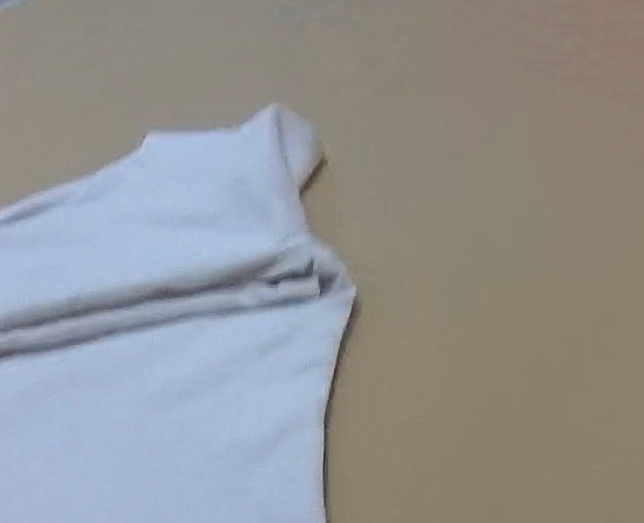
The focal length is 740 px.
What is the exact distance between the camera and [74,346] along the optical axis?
399 millimetres

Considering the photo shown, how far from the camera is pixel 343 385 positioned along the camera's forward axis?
0.341 m

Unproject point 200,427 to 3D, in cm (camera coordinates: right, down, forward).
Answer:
(-5.6, 7.5, 33.0)

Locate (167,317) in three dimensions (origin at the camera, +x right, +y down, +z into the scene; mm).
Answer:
(-85, 30, 400)

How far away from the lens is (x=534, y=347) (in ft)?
1.120

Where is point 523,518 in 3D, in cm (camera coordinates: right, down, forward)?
(7.9, 9.7, 26.7)

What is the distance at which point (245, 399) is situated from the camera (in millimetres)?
339

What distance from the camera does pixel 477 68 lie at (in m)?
0.635

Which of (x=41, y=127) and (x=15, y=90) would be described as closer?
(x=41, y=127)

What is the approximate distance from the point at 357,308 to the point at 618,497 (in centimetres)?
16.9

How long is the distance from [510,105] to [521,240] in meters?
0.192

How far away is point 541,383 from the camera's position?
1.056 ft

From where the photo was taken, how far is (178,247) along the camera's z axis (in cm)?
44.4

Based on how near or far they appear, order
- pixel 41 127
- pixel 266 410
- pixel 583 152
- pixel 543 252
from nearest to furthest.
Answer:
pixel 266 410 < pixel 543 252 < pixel 583 152 < pixel 41 127

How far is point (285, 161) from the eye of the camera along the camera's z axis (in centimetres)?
48.4

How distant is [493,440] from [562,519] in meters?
0.049

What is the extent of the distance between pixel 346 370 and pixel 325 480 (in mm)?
64

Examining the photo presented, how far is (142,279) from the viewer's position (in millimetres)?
417

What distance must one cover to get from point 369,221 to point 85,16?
33.62 inches

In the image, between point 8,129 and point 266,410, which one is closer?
point 266,410

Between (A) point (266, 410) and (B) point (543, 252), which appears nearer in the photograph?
(A) point (266, 410)

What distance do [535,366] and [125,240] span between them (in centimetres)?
26.7

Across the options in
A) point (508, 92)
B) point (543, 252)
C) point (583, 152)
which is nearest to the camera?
point (543, 252)
